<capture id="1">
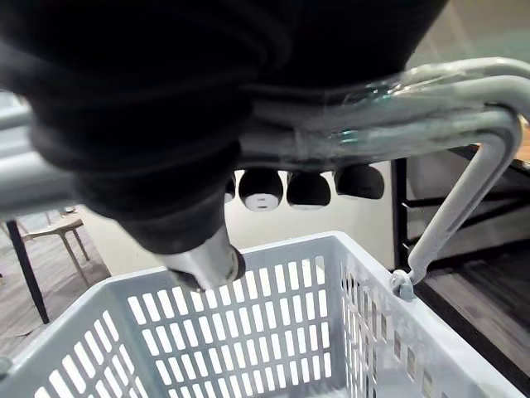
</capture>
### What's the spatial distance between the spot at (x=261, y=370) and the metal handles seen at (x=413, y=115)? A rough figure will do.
31 cm.

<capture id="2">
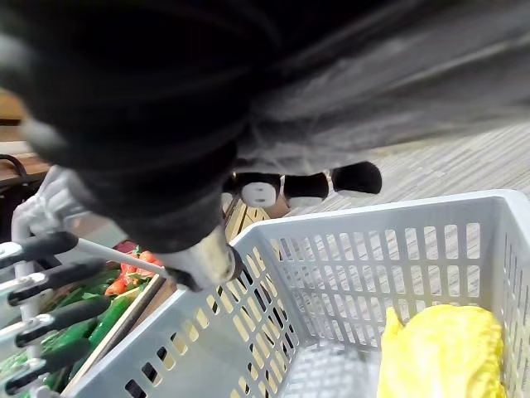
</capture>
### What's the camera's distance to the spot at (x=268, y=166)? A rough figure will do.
8 cm.

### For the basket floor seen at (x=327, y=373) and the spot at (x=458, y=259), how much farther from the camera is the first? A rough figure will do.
9 cm.

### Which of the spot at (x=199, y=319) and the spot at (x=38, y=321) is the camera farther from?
The spot at (x=199, y=319).

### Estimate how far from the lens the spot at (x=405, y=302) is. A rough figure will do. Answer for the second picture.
26 cm.

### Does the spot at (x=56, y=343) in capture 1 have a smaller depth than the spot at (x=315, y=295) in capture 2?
Yes.

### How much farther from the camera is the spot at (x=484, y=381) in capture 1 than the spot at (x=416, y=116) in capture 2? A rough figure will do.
3 cm.

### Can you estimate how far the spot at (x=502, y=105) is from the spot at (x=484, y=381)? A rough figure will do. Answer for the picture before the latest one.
10 cm.

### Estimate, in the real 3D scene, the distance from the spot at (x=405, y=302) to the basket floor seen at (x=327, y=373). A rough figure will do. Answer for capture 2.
13 cm.

